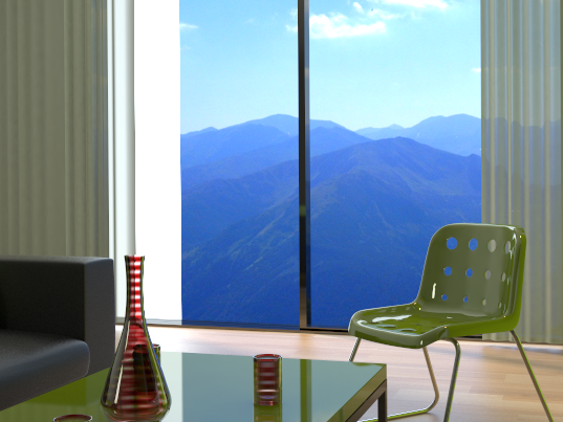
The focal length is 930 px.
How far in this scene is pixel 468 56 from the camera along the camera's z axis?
37.4 feet

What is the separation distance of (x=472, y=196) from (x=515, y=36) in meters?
6.47

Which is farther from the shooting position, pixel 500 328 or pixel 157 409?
pixel 500 328

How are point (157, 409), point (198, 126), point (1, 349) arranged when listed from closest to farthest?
1. point (157, 409)
2. point (1, 349)
3. point (198, 126)

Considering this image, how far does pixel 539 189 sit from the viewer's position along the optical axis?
5109 millimetres

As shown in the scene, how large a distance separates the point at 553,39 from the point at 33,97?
324cm

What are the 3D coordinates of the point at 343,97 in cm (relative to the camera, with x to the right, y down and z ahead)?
(78, -144, 1176)

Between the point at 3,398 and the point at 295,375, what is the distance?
928 mm

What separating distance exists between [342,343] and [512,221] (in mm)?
1161

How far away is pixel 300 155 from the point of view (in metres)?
5.66

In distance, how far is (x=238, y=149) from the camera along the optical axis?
38.7ft

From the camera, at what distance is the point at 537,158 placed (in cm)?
510

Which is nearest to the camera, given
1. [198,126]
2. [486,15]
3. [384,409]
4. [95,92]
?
[384,409]

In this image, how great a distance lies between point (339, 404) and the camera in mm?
2384

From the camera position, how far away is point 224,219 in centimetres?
1181

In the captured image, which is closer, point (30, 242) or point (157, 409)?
point (157, 409)

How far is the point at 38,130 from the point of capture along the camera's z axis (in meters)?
6.02

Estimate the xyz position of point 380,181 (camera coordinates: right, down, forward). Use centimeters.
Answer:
(124, -37, 1171)

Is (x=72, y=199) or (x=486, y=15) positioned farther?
(x=72, y=199)

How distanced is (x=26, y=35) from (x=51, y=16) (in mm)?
233

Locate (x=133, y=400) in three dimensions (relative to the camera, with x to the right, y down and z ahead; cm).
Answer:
(-34, 43, 212)

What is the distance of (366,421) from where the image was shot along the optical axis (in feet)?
11.6

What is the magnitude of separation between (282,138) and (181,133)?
4.21 feet
